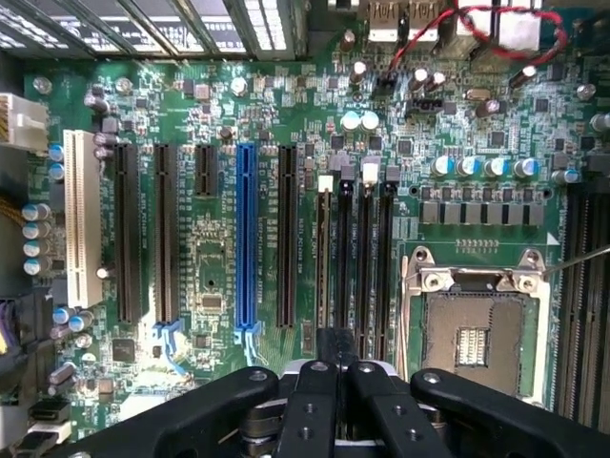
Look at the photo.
- What's the camera's distance to the glossy green motherboard at (210, 239)?
- 7.5 inches or so.
- Is the surface at (475, 30) or the surface at (229, 275) the nearer one?
- The surface at (475, 30) is in front.
- quick q: the surface at (144, 434) farther from cam than the surface at (323, 168)? Answer yes or no.
- No.
- Distance of the glossy green motherboard at (210, 239) relative to the surface at (475, 30)?
- Roughly 6.0 inches.
- How far does the camera sit from the surface at (483, 350)?
- Approximately 7.5 inches.
- I want to know how far the surface at (132, 158) is from the camera.
- Somewhere near 7.2 inches.
